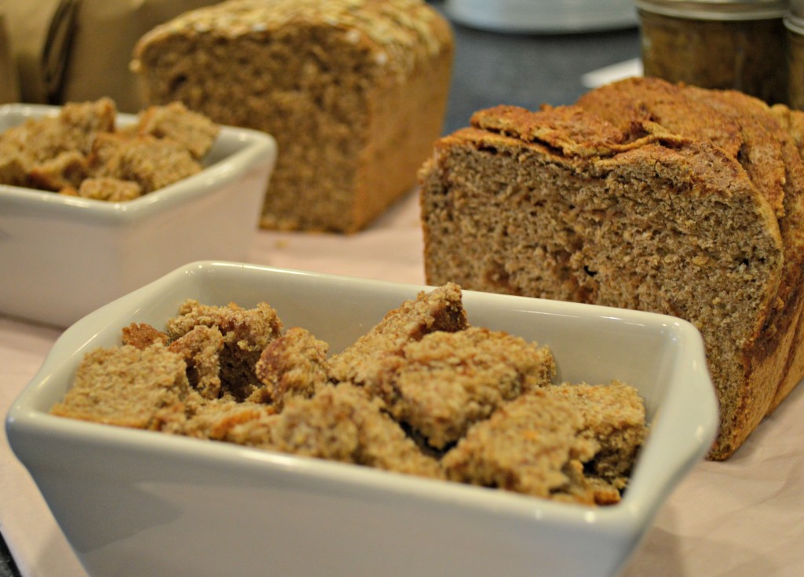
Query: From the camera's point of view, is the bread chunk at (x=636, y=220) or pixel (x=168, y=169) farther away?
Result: pixel (x=168, y=169)
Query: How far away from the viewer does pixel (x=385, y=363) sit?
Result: approximately 30.7 centimeters
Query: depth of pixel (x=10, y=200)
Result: approximately 43.1 centimeters
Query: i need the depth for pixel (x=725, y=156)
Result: approximately 37.3 centimeters
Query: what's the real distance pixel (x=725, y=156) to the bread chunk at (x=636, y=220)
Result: approximately 3.2 centimeters
